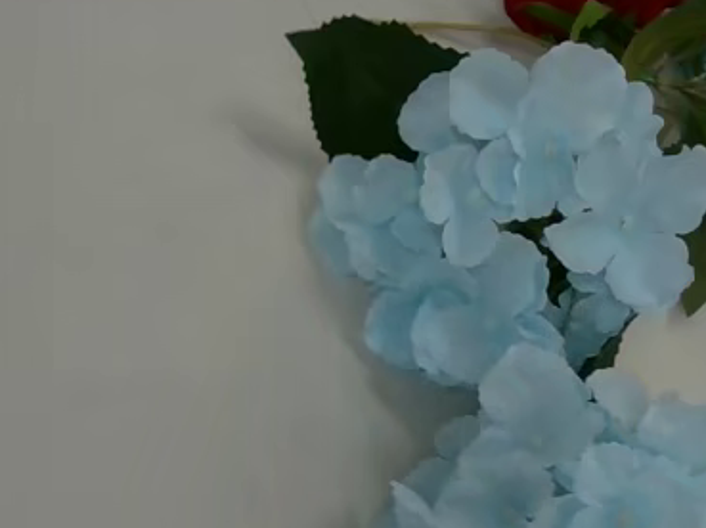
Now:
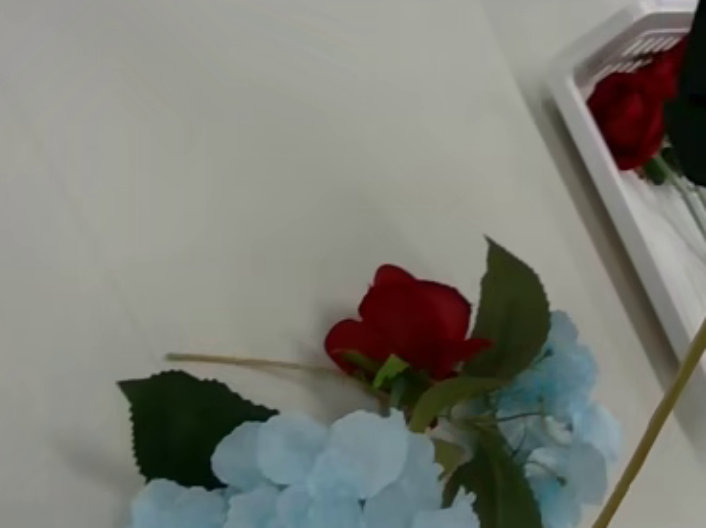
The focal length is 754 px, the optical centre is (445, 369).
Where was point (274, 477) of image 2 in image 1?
[472, 131]
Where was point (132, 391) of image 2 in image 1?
[303, 45]
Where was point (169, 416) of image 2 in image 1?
[345, 78]
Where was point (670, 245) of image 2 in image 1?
out of view
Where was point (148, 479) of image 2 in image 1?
[331, 156]
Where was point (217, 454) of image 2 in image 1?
[403, 116]
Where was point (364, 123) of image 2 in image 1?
out of view
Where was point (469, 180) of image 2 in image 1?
out of view
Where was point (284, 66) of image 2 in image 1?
out of view
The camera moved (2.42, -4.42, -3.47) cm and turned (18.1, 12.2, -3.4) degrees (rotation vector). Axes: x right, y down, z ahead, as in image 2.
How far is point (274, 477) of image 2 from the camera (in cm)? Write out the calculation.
Match in image 1: (472, 131)
Lens distortion: small
With the camera's turn undone = (472, 131) rotated by (-18.1, -12.2, 3.4) degrees = (318, 373)
Shift in y = 373 − 477 = -104 px
Pixels from centre = 373 − 369 = 4 px
Depth = (focal length × move down − pixels from centre × move ahead) / shift = (754 × (-4.42) − 4 × (-3.47)) / (-104) = (-3332.68 − (-13.88)) / (-104) = -3318.8 / (-104) = 31.9 cm
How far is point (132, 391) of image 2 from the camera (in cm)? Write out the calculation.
Match in image 1: (303, 45)
Lens distortion: small
With the camera's turn undone = (303, 45) rotated by (-18.1, -12.2, 3.4) degrees = (158, 279)
Shift in y = 279 − 391 = -112 px
Pixels from centre = 279 − 369 = -90 px
Depth = (focal length × move down − pixels from centre × move ahead) / shift = (754 × (-4.42) − (-90) × (-3.47)) / (-112) = (-3332.68 − 312.3) / (-112) = -3644.98 / (-112) = 32.5 cm
